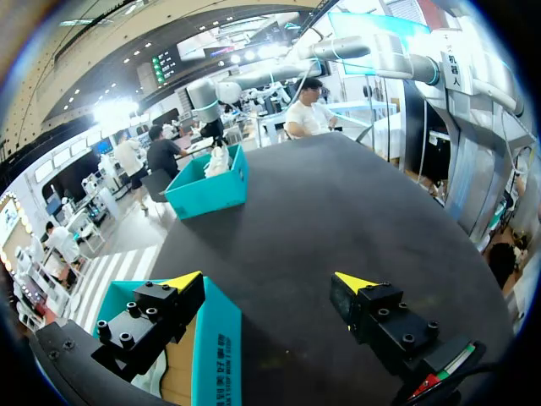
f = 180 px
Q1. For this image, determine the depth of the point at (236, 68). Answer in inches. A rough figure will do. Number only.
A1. 191

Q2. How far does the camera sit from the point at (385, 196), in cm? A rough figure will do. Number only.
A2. 49

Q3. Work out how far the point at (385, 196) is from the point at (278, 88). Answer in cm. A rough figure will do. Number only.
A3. 350

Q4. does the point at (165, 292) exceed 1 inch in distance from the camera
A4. yep

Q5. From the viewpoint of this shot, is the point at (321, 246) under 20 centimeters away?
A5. nope

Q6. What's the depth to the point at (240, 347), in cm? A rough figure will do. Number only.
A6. 26

